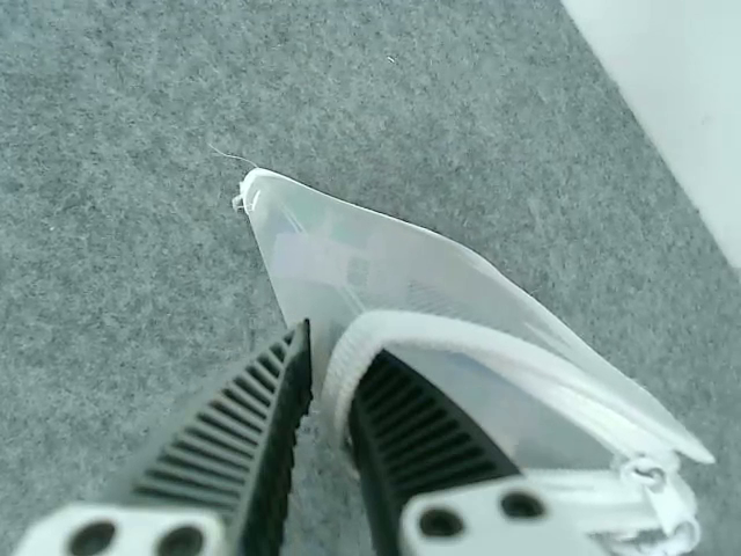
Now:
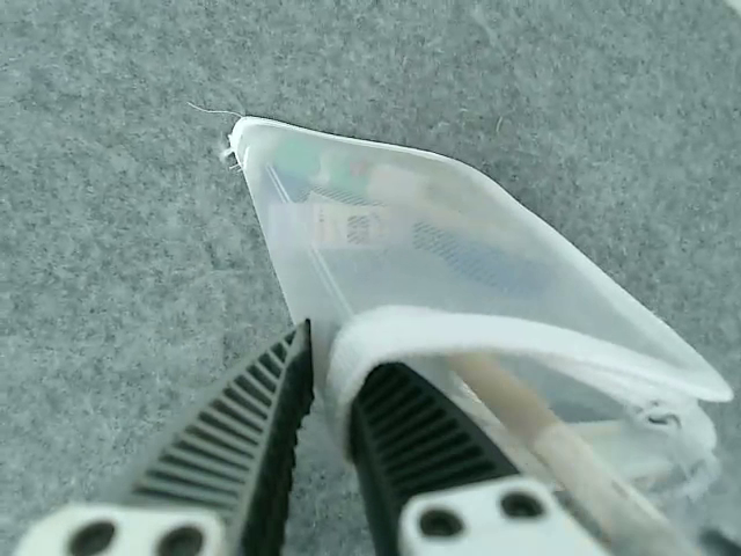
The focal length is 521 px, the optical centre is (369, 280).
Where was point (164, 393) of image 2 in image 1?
hidden
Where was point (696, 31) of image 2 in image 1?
[702, 269]
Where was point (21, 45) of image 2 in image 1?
[150, 108]
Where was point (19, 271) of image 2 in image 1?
[68, 308]
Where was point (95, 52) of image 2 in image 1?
[212, 135]
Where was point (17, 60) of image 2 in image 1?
[142, 119]
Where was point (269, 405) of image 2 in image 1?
on the gripper
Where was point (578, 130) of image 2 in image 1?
[591, 324]
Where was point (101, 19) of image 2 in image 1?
[227, 109]
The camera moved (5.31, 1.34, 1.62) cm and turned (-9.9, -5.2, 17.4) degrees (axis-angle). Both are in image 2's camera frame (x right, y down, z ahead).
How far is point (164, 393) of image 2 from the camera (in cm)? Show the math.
Match in image 1: hidden, so can't triangulate
Depth by eye: about 28.0 cm
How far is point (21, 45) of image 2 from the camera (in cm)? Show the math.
Match in image 1: (150, 108)
Lens distortion: small
With the camera's turn undone = (150, 108) rotated by (9.9, 5.2, -17.4) degrees = (136, 82)
Shift in x = 136 - 21 = 115 px
Pixels from centre = 136 - 369 = -233 px
Depth = (focal length * move right - pixels from centre * move ahead) / shift = (521 * 5.31 - (-233) * 1.62) / 115 = (2766.51 - (-377.46)) / 115 = 3143.97 / 115 = 27.3 cm
